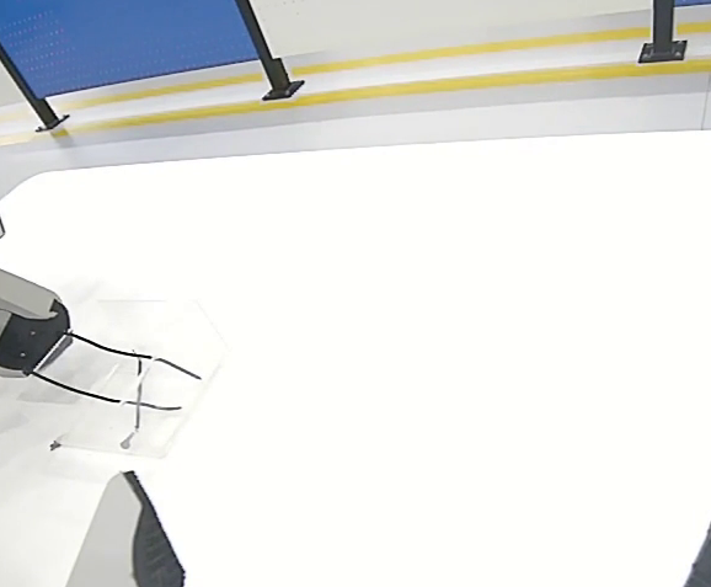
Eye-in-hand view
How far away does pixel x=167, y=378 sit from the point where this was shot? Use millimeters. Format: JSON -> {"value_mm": 415}
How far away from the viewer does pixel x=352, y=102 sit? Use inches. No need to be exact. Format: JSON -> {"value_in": 87}
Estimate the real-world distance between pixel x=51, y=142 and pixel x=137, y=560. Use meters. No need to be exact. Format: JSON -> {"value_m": 3.24}
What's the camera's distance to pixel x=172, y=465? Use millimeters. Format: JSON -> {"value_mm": 348}
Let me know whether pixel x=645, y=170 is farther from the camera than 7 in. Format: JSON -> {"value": true}
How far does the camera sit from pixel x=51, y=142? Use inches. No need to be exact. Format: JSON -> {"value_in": 117}
